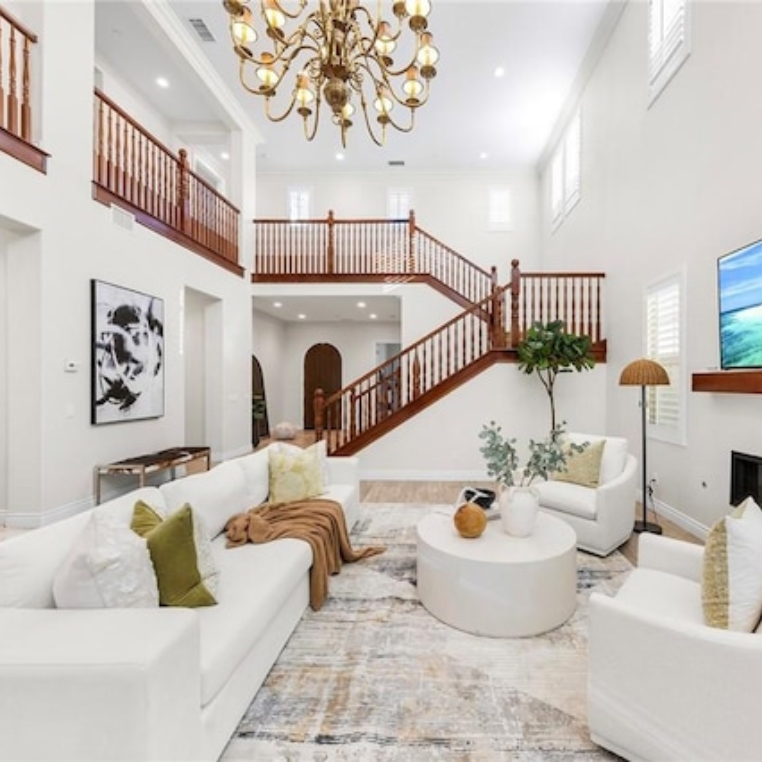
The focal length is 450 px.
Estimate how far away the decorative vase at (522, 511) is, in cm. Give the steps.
Opposite edges: (519, 486), (519, 537)
True size ≈ 31.7 cm
Apparent size = 537 - 486 = 51 px
Depth = focal length × true size / apparent size = 450 × 31.7 / 51 = 279.7 cm
